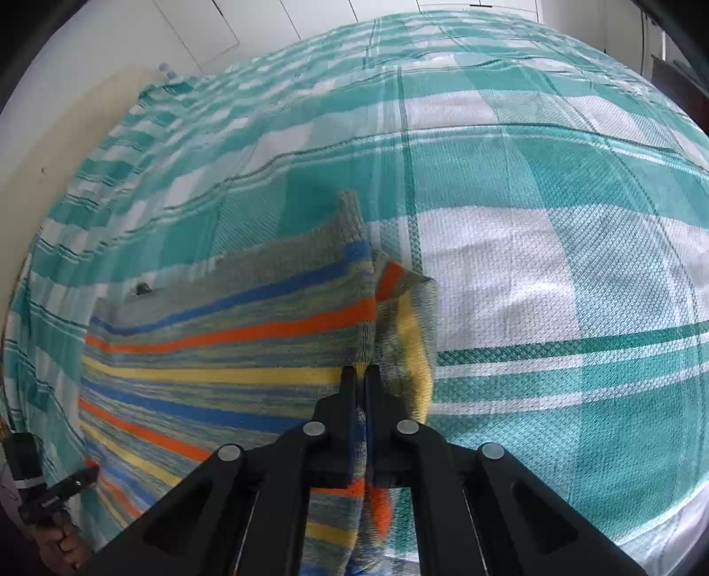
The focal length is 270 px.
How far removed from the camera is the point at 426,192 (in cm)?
15.0

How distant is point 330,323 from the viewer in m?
0.132

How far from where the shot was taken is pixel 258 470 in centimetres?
6.1

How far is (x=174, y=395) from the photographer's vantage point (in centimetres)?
15.3

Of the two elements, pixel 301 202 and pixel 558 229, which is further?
pixel 301 202

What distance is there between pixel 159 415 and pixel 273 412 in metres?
0.111

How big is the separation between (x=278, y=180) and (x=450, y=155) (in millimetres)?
141

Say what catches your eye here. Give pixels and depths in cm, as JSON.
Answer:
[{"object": "bedspread", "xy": [531, 265], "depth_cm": 11.2}]

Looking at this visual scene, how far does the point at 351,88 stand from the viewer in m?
0.268

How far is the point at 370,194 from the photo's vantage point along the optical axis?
0.538 feet

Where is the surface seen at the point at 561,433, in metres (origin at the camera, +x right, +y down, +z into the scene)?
(0.085, 0.054, 0.081)

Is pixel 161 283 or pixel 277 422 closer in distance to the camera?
pixel 277 422

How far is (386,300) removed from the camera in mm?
124

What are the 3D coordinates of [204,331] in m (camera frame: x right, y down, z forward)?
(-0.107, 0.019, 0.168)

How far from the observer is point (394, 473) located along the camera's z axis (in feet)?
0.210

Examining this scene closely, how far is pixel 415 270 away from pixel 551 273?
69 mm

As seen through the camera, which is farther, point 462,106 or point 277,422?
point 462,106

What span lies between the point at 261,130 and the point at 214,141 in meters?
0.144
